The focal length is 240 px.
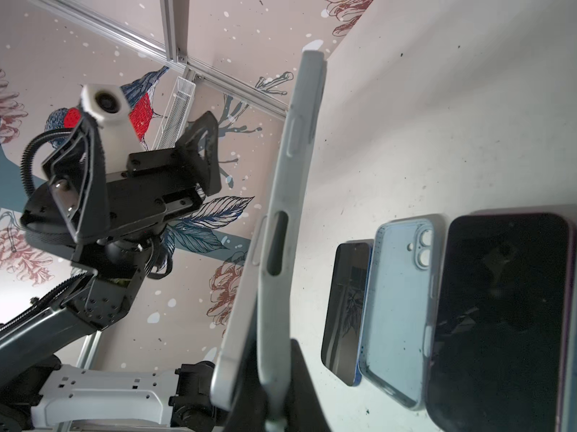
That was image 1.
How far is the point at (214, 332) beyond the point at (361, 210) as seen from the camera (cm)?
Approx. 42.4 cm.
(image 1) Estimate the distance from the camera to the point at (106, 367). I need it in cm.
Approx. 65.4 cm.
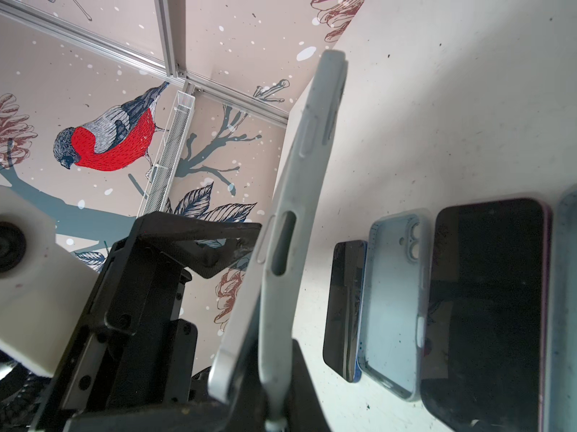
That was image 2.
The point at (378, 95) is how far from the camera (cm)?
Approx. 36.1 cm.
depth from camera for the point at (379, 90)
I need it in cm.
Approx. 36.2 cm.
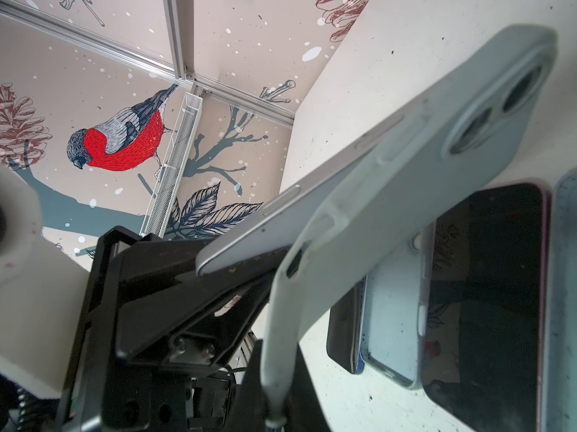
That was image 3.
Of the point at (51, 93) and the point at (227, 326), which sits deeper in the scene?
The point at (51, 93).
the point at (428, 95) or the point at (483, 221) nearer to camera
The point at (428, 95).
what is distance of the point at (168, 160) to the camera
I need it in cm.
Approx. 73.9 cm.
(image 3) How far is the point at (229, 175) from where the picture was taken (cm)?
Approx. 84.1 cm.
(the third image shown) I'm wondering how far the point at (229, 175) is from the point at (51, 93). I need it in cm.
Approx. 57.4 cm.
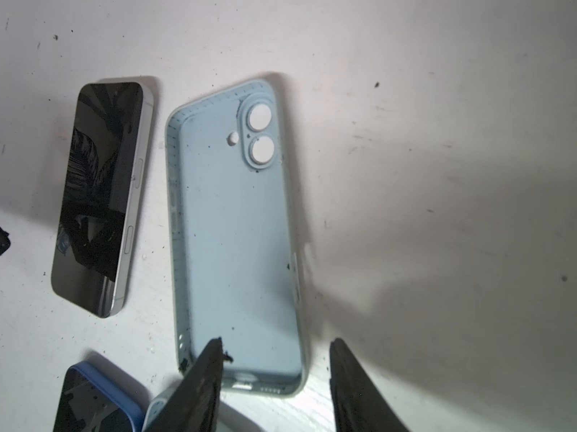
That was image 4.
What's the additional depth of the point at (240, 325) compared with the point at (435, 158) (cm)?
Approx. 2.4 cm.
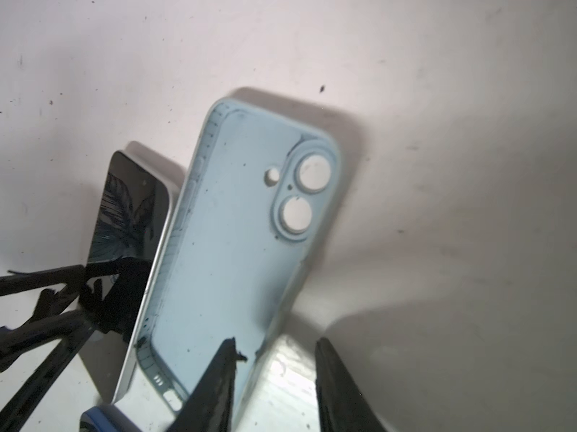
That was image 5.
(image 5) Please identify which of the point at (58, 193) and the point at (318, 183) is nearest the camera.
The point at (318, 183).
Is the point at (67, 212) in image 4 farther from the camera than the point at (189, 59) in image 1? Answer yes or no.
No.
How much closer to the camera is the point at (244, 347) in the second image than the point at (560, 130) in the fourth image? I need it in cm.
2.3 cm.
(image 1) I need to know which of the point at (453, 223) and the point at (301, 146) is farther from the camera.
The point at (453, 223).
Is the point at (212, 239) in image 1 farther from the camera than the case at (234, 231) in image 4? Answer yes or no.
Yes.
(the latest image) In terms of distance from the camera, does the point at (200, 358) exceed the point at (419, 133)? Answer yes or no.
Yes.
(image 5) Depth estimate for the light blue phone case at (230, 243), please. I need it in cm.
Approx. 12.0 cm.
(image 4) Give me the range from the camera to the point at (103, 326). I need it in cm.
Approx. 16.5 cm.
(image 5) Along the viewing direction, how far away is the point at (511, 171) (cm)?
Approx. 7.5 cm.
